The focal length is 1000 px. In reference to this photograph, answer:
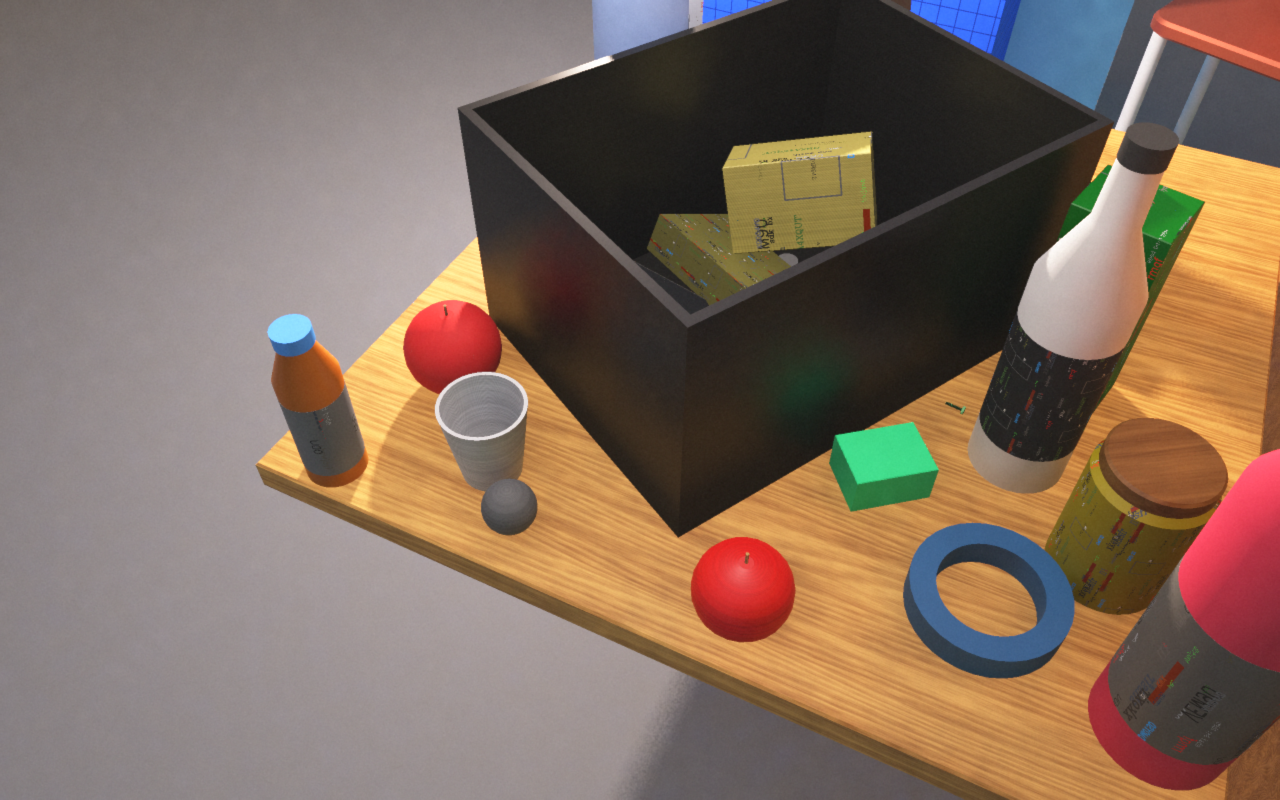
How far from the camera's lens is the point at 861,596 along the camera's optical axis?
28.78 inches

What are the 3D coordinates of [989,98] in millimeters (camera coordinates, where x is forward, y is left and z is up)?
(836, -292, 252)

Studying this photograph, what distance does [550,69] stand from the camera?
2.584 meters

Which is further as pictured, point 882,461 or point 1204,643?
point 882,461

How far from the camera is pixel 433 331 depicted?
816mm

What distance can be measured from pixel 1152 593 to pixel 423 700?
1.013m

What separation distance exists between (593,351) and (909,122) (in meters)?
0.398

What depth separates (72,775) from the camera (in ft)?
4.389

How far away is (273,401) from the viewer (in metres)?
1.797

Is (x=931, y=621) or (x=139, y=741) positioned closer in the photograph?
(x=931, y=621)

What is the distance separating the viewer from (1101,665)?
693 mm

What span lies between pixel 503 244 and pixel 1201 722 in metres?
0.586

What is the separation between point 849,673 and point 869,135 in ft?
1.519

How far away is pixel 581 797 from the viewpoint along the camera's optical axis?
1316mm

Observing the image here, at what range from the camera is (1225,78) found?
2546 millimetres

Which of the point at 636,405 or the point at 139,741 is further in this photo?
the point at 139,741

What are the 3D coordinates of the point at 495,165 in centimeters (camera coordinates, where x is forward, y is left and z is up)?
(75.7, 10.9, 17.7)
